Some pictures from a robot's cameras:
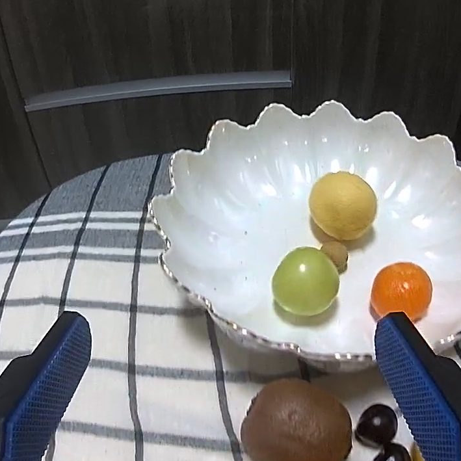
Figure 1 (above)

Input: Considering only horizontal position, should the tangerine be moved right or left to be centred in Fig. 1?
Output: Left
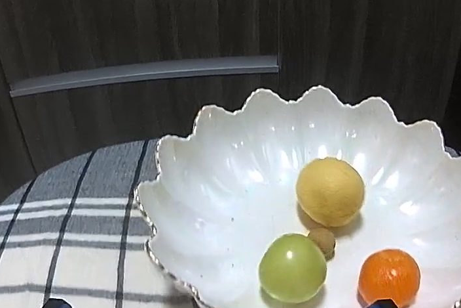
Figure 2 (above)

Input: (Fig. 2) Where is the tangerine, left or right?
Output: Right
